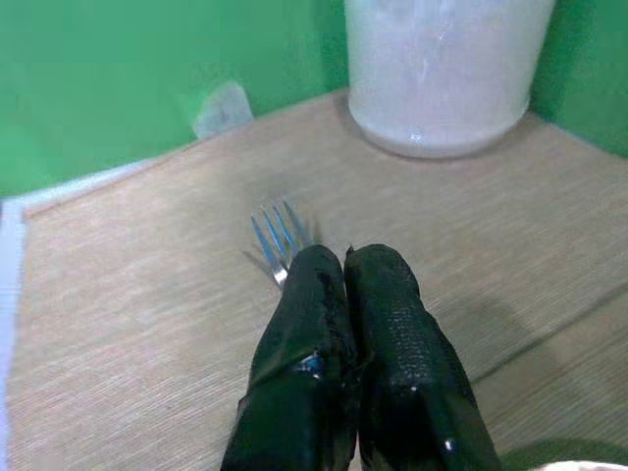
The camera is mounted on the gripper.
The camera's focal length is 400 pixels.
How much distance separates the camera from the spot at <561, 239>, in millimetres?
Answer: 200 millimetres
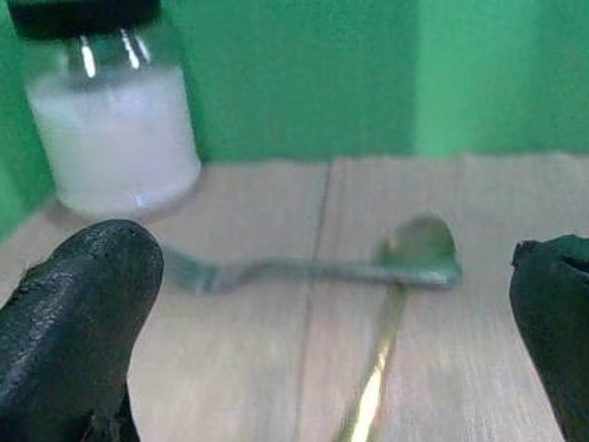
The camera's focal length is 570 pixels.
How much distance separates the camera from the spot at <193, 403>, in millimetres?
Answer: 263 millimetres
